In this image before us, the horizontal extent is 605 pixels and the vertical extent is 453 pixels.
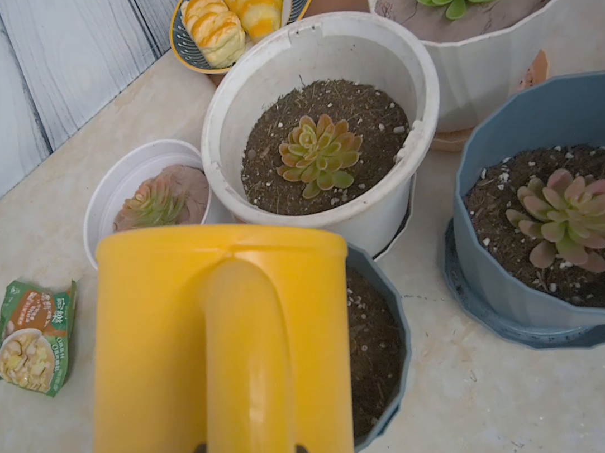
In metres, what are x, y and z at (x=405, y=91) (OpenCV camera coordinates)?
(0.069, -0.088, 0.284)

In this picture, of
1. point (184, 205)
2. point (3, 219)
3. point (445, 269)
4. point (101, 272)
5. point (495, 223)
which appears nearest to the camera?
point (101, 272)

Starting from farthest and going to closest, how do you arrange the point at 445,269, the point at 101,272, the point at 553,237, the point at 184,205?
the point at 445,269, the point at 184,205, the point at 553,237, the point at 101,272

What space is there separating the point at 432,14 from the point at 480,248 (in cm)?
18.0

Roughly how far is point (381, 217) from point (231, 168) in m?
0.120

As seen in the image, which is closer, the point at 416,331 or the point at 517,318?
the point at 517,318

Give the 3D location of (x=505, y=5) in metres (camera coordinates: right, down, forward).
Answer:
(0.137, -0.144, 0.296)

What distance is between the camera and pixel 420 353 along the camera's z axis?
331mm

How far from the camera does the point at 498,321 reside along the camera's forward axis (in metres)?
0.324

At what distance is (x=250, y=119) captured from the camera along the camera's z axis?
32.4 centimetres

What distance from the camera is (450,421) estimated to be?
1.017 feet

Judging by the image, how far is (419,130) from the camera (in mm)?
241

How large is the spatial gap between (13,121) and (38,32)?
13.0 centimetres

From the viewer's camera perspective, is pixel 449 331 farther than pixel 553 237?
Yes

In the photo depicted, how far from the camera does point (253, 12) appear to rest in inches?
17.51

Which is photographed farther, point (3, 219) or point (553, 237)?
point (3, 219)

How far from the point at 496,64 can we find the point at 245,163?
194 mm

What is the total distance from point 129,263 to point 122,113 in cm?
50.6

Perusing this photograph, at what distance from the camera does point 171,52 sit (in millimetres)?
537

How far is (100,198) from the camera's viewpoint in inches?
12.86

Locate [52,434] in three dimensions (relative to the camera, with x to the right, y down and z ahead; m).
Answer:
(-0.282, 0.221, 0.373)

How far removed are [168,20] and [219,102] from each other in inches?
12.95

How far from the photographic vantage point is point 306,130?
288 millimetres
